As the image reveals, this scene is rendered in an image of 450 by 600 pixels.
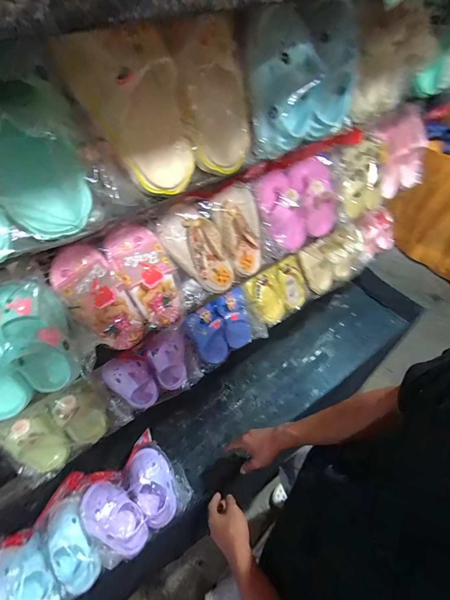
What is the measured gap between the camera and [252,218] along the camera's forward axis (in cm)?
54.8

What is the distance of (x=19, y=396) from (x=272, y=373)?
66.0 centimetres

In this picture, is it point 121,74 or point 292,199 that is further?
point 292,199

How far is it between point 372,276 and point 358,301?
11.5 cm

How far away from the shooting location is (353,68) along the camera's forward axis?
0.38 metres

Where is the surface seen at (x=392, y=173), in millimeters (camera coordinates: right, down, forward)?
(441, -334, 767)

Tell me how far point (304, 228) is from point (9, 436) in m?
0.69

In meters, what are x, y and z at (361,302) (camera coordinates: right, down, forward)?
(0.495, 0.008, 1.052)

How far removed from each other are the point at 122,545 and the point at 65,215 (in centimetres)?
67.5

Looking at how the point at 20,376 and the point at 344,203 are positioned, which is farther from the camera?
the point at 344,203

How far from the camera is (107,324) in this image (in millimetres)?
469

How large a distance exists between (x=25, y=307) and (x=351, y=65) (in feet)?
1.72

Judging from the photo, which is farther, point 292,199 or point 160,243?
point 292,199

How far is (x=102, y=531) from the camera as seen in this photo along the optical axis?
1.987 ft

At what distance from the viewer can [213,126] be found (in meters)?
0.34

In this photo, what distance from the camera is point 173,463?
0.73 metres

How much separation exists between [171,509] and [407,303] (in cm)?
95.7

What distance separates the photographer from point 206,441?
0.79m

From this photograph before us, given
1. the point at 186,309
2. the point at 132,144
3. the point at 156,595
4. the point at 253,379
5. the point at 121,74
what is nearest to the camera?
the point at 121,74

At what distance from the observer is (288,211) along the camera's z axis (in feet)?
1.84

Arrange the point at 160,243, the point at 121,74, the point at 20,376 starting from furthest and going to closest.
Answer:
the point at 160,243, the point at 20,376, the point at 121,74

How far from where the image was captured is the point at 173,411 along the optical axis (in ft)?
2.64

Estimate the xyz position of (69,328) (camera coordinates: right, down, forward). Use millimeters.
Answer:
(-233, 42, 435)
